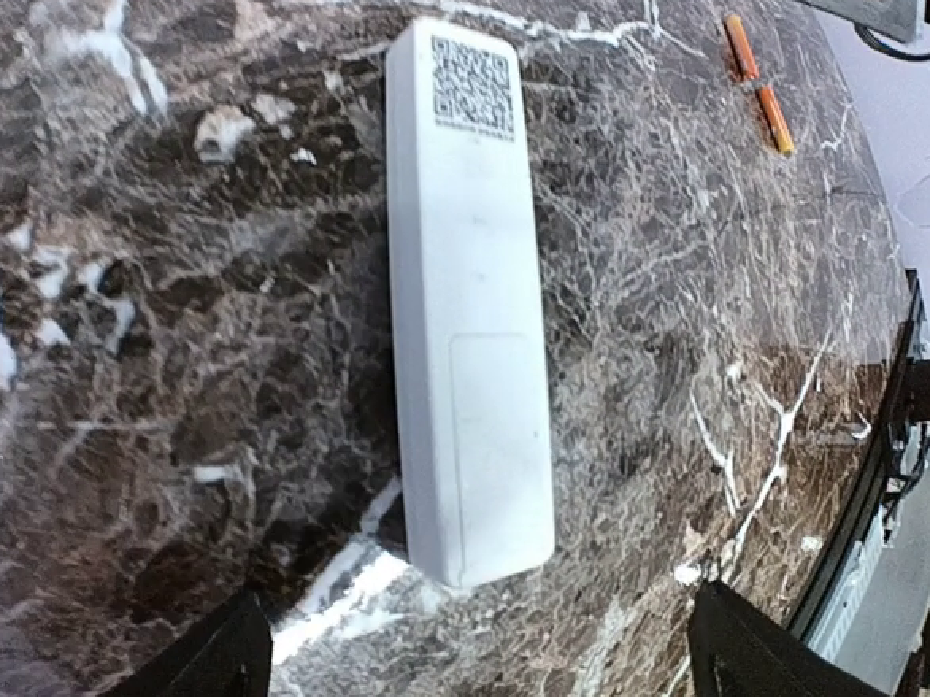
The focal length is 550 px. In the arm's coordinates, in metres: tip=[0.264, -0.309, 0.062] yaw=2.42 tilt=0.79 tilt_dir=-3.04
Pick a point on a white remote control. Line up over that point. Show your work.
White remote control: pixel (467, 296)
Spot straight below the gripper: (377, 563)
Gap right in the image: about 0.014 m
Gap up in the image: about 0.068 m
Image right, in the arm's axes = (cos(yaw), sin(yaw)) = (cos(2.42), sin(2.42)) = (-0.751, 0.661)
Image up, in the arm's axes = (-sin(yaw), cos(yaw)) = (-0.661, -0.751)
Move = gap right * image right + gap up * image up = 0.014 * (-0.751, 0.661) + 0.068 * (-0.661, -0.751) = (-0.055, -0.042) m
New position = tip + move = (0.264, -0.309) + (-0.055, -0.042) = (0.209, -0.351) m
Length of the move = sqrt((-0.055)^2 + (-0.042)^2) = 0.069 m
Lined up to begin with (within 0.02 m)? 0.069 >= 0.02, so no
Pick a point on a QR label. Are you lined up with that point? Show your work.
QR label: pixel (473, 100)
Spot straight below the gripper: (377, 563)
Gap right in the image: about 0.016 m
Gap up in the image: about 0.121 m
Image right, in the arm's axes = (cos(yaw), sin(yaw)) = (cos(2.42), sin(2.42)) = (-0.751, 0.661)
Image up, in the arm's axes = (-sin(yaw), cos(yaw)) = (-0.661, -0.751)
Move = gap right * image right + gap up * image up = 0.016 * (-0.751, 0.661) + 0.121 * (-0.661, -0.751) = (-0.092, -0.080) m
New position = tip + move = (0.264, -0.309) + (-0.092, -0.080) = (0.172, -0.389) m
Length of the move = sqrt((-0.092)^2 + (-0.080)^2) = 0.122 m
Lined up (within 0.02 m)? 0.122 >= 0.02, so no
